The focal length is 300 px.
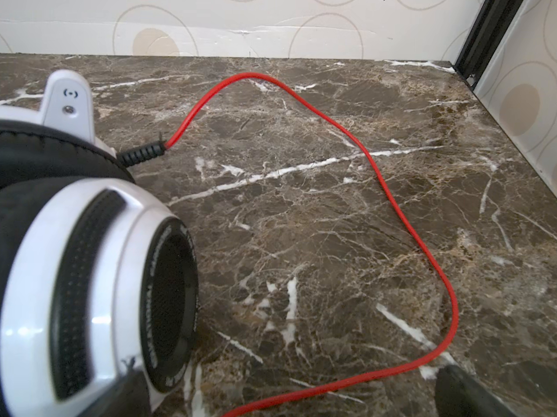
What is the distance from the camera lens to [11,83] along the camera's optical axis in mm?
315

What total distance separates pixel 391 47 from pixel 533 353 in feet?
1.22

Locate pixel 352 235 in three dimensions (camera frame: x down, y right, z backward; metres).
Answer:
(0.018, 0.054, -0.211)

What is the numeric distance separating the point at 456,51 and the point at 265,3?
0.27 m

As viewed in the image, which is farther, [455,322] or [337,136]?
[337,136]

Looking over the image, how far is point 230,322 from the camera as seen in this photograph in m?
0.17

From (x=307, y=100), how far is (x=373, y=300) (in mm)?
208

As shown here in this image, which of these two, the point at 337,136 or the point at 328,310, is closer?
the point at 328,310

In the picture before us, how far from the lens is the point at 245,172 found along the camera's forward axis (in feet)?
0.81

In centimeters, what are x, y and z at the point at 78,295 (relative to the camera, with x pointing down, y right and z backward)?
(2.4, -5.8, -8.9)

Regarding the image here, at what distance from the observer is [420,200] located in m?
0.23

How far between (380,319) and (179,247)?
123mm

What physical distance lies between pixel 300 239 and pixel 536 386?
15.4 cm

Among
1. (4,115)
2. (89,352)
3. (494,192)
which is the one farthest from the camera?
(494,192)

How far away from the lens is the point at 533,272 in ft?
0.64

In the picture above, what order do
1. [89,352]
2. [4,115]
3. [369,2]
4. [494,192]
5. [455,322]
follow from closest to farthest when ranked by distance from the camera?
[89,352] < [4,115] < [455,322] < [494,192] < [369,2]

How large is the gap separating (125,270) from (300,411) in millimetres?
109

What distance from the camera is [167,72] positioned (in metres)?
0.34

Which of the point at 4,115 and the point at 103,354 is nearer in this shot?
the point at 103,354

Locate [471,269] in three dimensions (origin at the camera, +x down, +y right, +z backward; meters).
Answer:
(0.039, 0.133, -0.196)

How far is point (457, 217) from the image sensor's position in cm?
22.2

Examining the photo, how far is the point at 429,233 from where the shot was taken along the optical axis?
21.3cm

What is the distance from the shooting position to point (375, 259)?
0.20 metres
